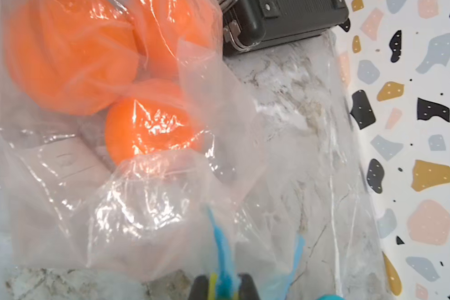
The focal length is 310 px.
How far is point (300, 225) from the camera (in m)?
0.353
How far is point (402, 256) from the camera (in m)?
0.456
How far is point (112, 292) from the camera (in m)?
0.220
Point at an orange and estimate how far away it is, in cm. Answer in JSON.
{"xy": [70, 41], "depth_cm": 18.2}
